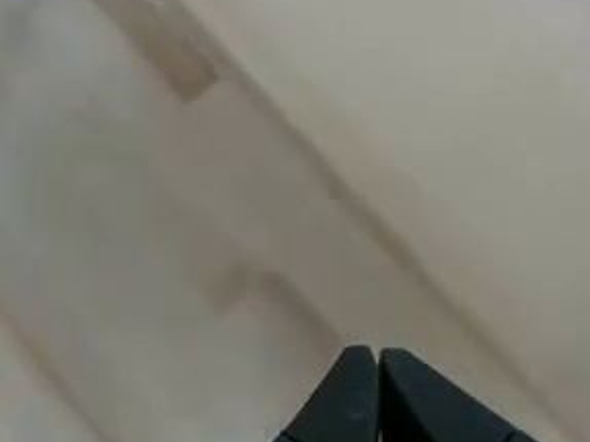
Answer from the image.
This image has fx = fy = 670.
How far is point 496,258 from me, looking through this camera?
The camera is 0.178 m from point 496,258.
what is distance of point 566,364 to the camera
Approximately 0.169 m.
Distance from camera to point 344,138: does it exceed 0.3 m?
no
Does the gap between the lens and point 560,91 exceed 0.26 m?
no
